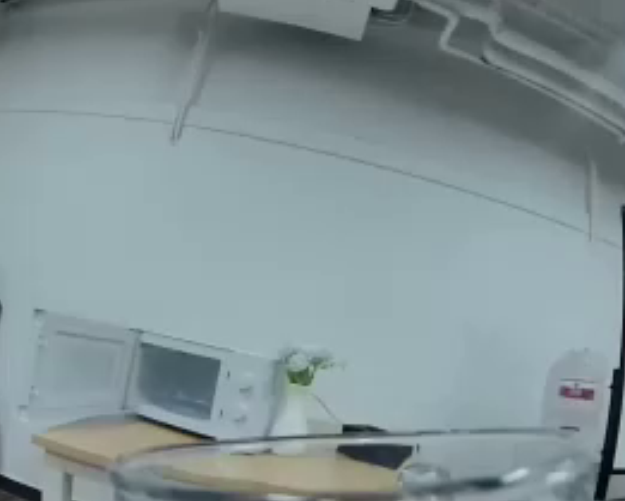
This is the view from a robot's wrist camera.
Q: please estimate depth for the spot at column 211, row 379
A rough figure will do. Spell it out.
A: Ninety-nine centimetres
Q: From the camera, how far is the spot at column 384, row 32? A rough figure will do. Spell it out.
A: Two hundred forty centimetres
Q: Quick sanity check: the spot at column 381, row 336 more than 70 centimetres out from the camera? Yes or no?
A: Yes
